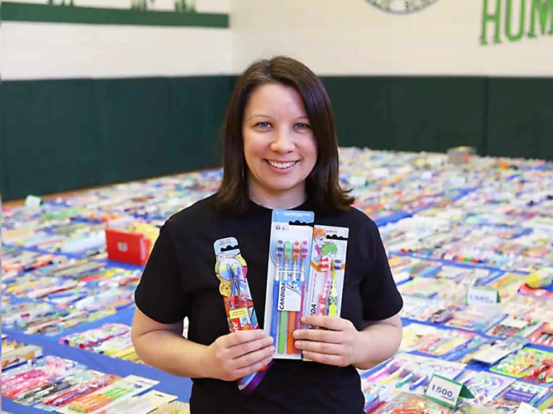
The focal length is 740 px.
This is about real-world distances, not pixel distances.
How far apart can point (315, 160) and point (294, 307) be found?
32 cm

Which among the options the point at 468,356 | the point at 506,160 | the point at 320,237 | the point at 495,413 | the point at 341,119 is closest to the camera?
the point at 320,237

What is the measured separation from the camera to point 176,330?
1610 mm

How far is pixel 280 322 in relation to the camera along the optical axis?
146cm

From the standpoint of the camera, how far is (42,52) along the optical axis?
7951mm

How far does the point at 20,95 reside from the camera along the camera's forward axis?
7736 millimetres

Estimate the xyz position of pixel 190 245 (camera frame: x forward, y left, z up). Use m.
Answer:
(1.53, 0.18, -0.08)

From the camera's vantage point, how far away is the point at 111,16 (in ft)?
28.5

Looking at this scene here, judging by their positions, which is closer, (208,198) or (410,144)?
(208,198)

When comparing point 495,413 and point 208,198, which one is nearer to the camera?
point 208,198

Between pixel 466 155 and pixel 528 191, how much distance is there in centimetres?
182

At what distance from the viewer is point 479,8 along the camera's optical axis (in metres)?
8.84

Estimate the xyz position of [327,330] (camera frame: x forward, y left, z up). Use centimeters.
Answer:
(145, -10, -24)

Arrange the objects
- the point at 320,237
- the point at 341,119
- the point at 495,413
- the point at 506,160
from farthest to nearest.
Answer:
1. the point at 341,119
2. the point at 506,160
3. the point at 495,413
4. the point at 320,237

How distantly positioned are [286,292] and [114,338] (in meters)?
2.14

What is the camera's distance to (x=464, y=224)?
17.9ft

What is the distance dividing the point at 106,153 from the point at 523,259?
5.64 m

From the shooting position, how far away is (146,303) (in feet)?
5.15

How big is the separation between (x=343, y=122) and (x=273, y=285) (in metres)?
8.93

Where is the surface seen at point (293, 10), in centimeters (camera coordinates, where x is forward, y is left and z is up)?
(1020, -24, 273)

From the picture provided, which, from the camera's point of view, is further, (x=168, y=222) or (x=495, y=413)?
(x=495, y=413)

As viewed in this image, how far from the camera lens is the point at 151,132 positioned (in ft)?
30.7

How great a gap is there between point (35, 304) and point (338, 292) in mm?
2809
